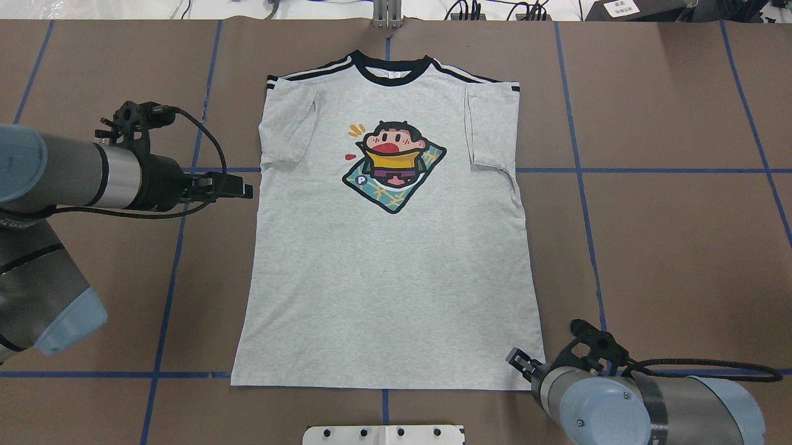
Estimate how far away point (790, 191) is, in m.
0.90
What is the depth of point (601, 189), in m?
0.89
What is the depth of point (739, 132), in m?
0.94
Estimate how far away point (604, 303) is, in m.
0.81
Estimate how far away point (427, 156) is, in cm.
90.8
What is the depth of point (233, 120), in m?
0.94
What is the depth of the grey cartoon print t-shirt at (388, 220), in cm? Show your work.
Edges: (253, 217), (524, 224)
Real span ~ 53.7 cm
Span in pixels = sqrt((524 - 253)**2 + (224 - 217)**2) = 271 px
Focal length ~ 430 px
Distance from the camera = focal length * real span / span in pixels = 430 * 53.7 / 271 = 85.2 cm
